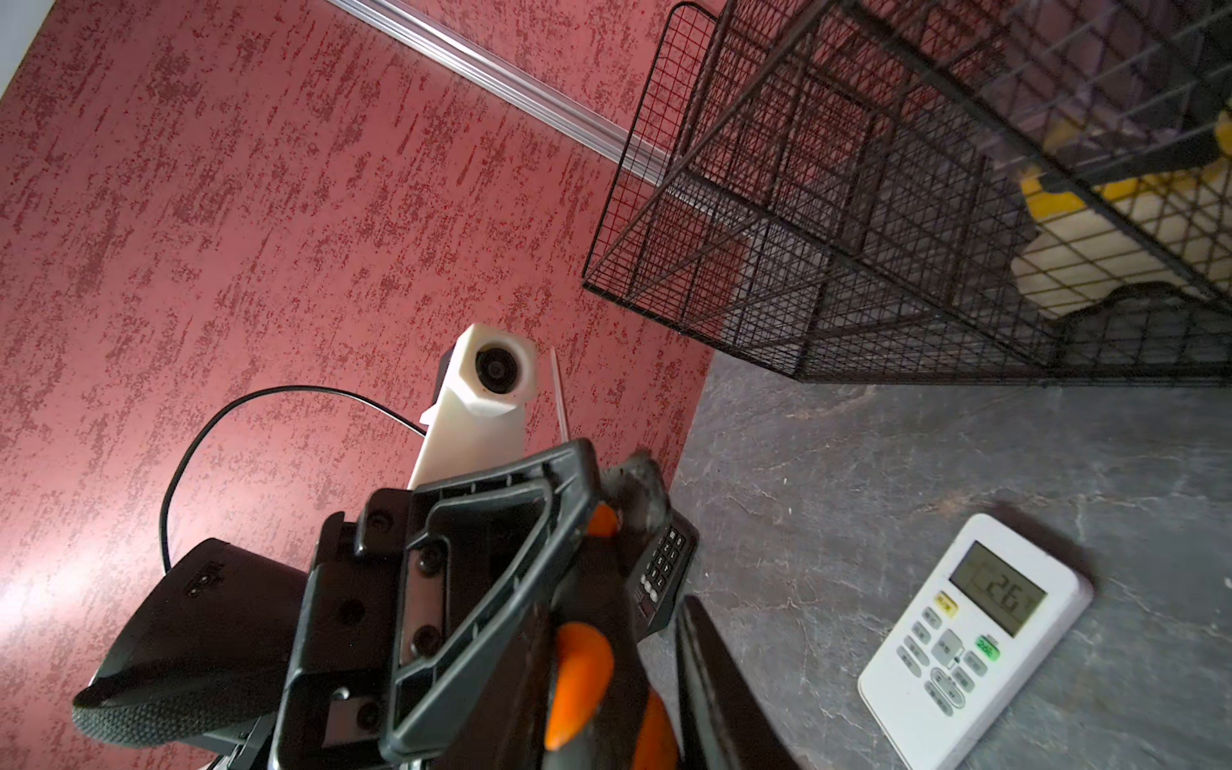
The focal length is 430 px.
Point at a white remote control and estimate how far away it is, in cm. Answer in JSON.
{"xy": [998, 602], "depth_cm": 22.2}
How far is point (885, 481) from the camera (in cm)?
32.2
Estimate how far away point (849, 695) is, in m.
0.29
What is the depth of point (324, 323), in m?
0.59
